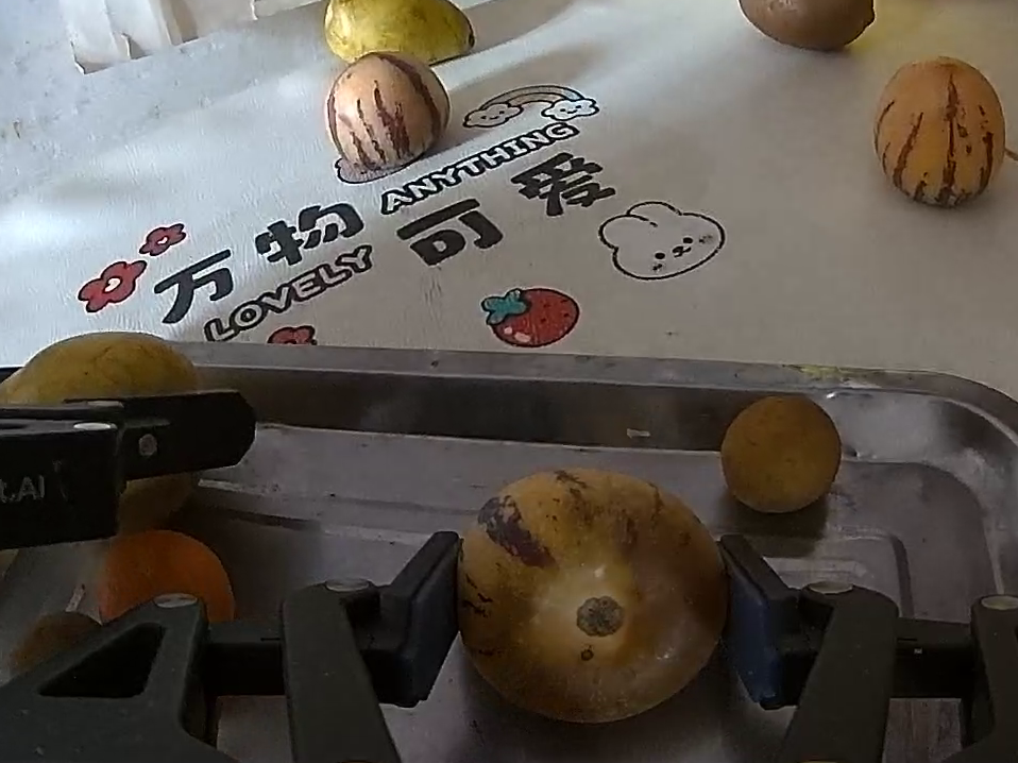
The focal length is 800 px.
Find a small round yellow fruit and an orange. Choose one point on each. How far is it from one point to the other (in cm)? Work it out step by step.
Small round yellow fruit: pixel (780, 453), depth ≈ 17.5 cm
Orange: pixel (167, 573), depth ≈ 15.6 cm
Offset across the image ≈ 14.0 cm
Depth offset = 17.5 − 15.6 = 1.9 cm
Distance = √(offset across the image² + depth offset²) = √(14.0² + 1.9²) = 14.1 cm
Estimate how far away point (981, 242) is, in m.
0.248
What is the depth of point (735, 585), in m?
0.119
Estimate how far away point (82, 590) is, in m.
0.180
